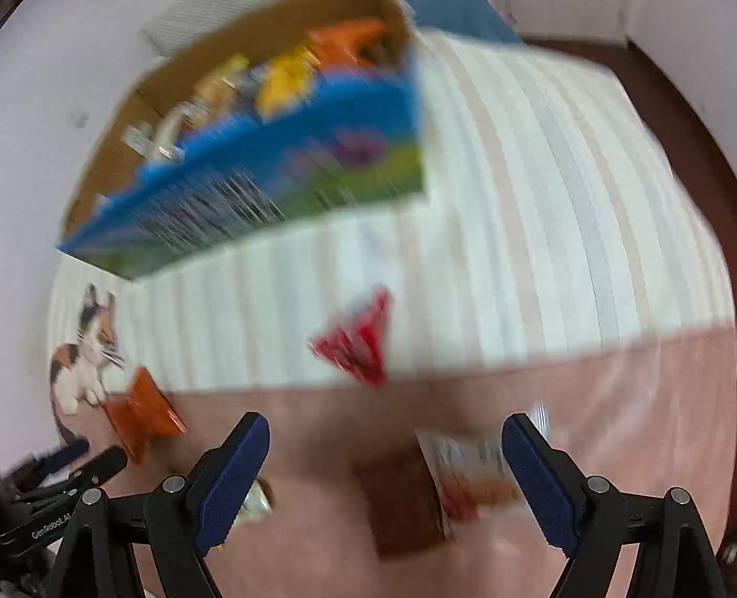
camera to the spot at pixel <426, 321> distance pls
[A] 11 cm
[B] 22 cm
Answer: [B]
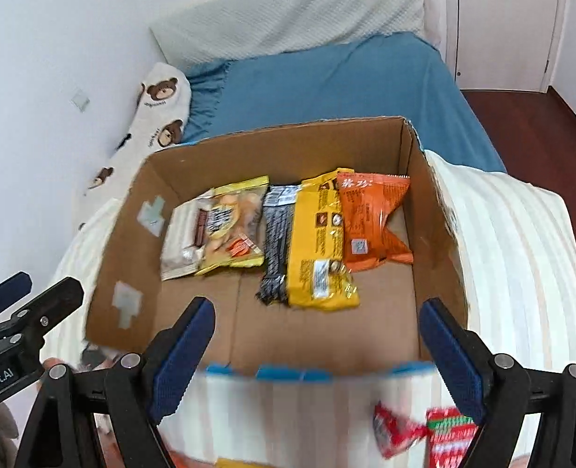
camera to the spot at pixel <392, 23> distance pls
[A] 203 cm
[B] 59 cm
[C] 110 cm
Answer: [C]
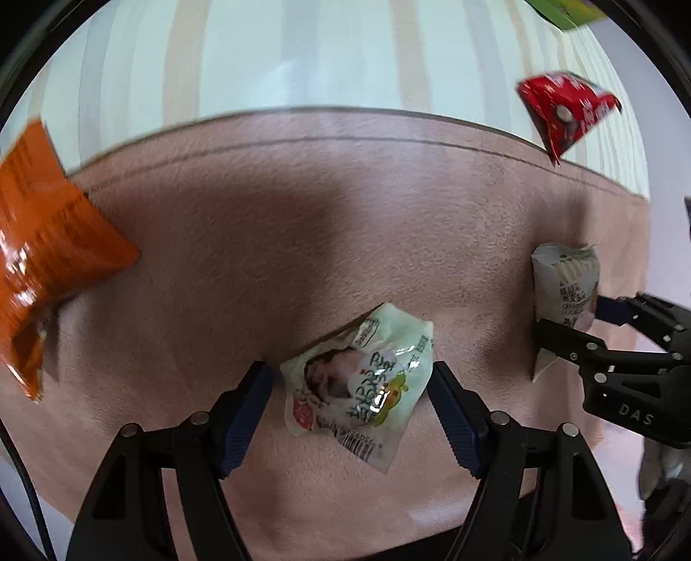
camera to the spot at pixel <490, 325> distance pls
[A] 46 cm
[B] 7 cm
[C] 13 cm
[D] 25 cm
Answer: [C]
